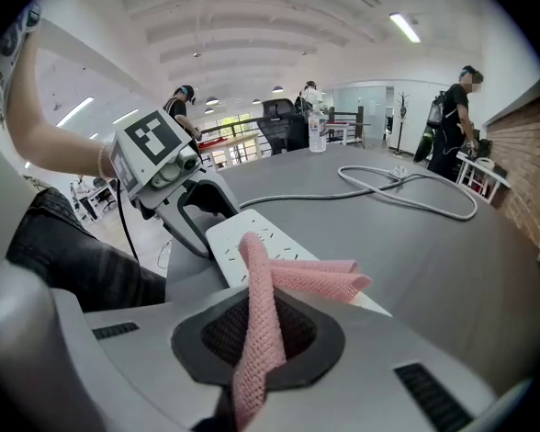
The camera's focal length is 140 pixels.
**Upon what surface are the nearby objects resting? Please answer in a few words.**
A smooth grey tabletop

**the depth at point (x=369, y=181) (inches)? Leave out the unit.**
12.3

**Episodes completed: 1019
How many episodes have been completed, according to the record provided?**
1019 episodes

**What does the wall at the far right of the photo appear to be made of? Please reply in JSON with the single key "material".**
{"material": "brick"}

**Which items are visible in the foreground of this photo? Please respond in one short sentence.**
A pink cloth, a white power strip, a looped cable and a clear bottle are visible.

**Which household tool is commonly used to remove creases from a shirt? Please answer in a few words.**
A clothes iron

